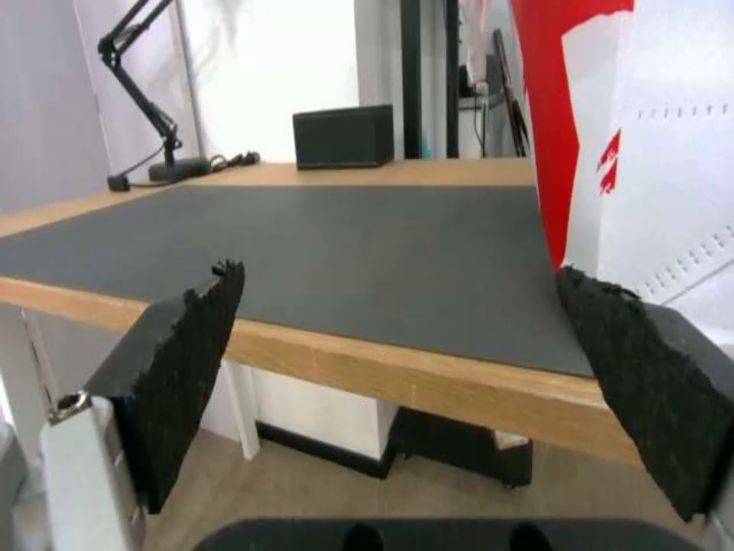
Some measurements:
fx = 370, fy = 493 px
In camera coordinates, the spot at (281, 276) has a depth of 36.9 cm.
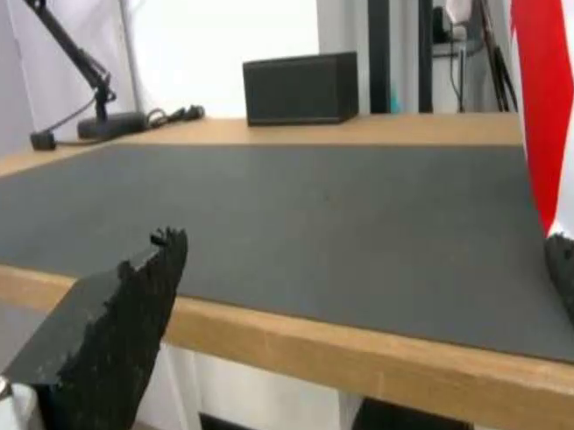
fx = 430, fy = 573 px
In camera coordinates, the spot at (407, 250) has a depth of 32.8 cm.
